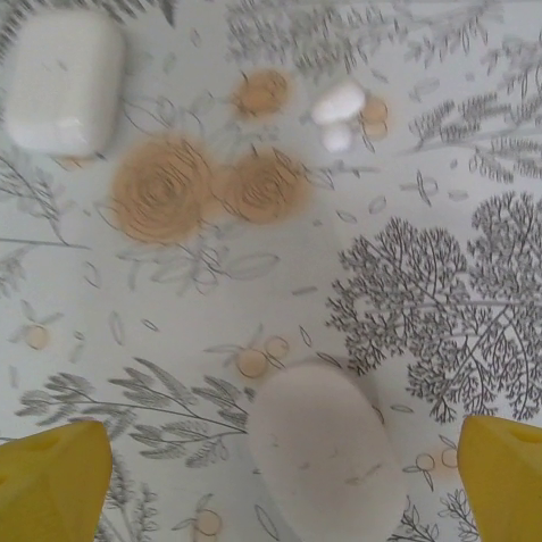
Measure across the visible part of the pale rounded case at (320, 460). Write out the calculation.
Actual size ≈ 4.1 cm
Edge pixels: (266, 482), (388, 435)
Size in the image = √((388 - 266)² + (482 - 435)²) = 131 px
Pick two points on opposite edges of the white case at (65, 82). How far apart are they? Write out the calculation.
Actual size ≈ 4.2 cm
Edge pixels: (11, 75), (121, 90)
Size in the image = √((121 - 11)² + (90 - 75)²) = 111 px
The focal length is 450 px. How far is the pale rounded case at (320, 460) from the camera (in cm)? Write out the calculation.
Distance = focal length × actual size / size in the image = 450 × 4.1 / 131 = 14.1 cm
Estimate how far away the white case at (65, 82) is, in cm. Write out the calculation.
Distance = focal length × actual size / size in the image = 450 × 4.2 / 111 = 17.0 cm
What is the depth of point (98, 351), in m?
0.175
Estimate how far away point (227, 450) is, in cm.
16.4
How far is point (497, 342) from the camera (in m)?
0.156
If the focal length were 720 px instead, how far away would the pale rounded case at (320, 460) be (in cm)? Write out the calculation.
Distance = focal length × actual size / size in the image = 720 × 4.1 / 131 = 22.5 cm
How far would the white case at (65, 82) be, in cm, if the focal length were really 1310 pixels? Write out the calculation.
Distance = focal length × actual size / size in the image = 1310 × 4.2 / 111 = 49.6 cm
